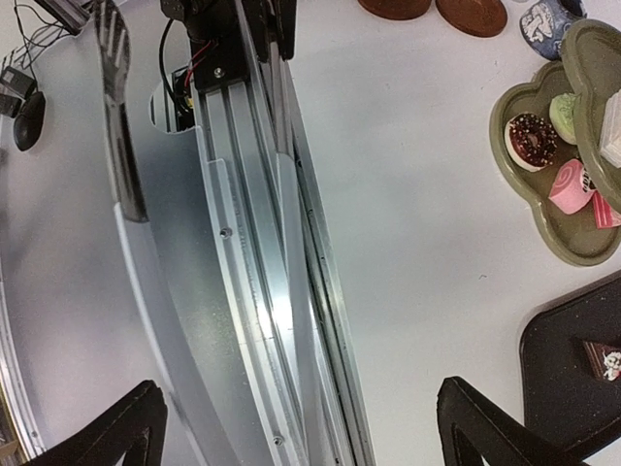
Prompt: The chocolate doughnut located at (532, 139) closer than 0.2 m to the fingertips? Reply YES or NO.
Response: NO

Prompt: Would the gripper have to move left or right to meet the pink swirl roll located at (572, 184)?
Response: I'd say right.

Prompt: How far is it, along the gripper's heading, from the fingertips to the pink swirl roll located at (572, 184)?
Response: That'd be 8.6 in.

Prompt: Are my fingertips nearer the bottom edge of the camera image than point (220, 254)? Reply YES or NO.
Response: YES.

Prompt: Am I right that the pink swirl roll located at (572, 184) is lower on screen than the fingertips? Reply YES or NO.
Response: NO.

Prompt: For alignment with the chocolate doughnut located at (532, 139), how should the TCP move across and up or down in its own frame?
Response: You'd move 10.4 in to the right and 1.9 in up.

